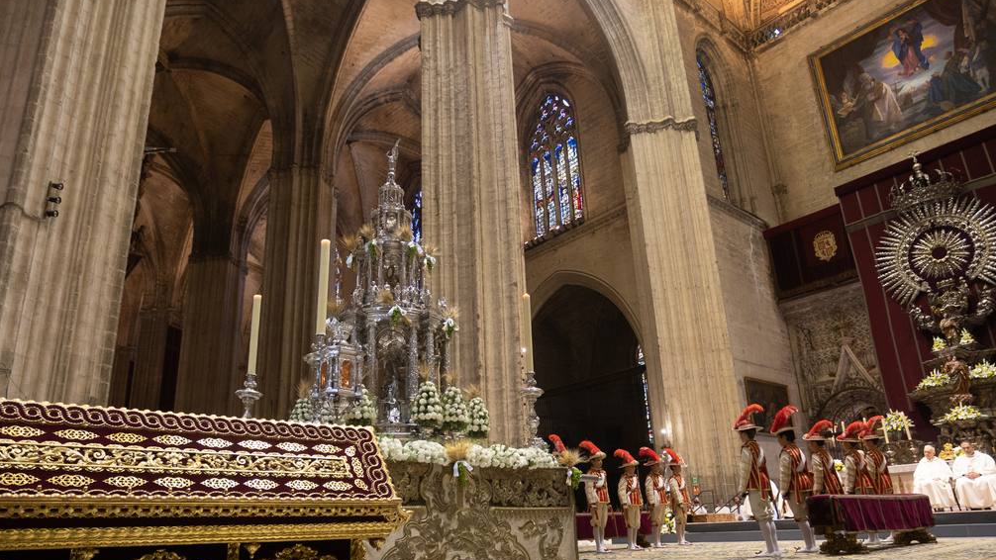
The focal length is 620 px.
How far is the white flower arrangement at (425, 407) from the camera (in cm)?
477.3
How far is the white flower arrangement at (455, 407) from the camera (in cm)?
478.5
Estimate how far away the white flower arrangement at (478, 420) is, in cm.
495.3
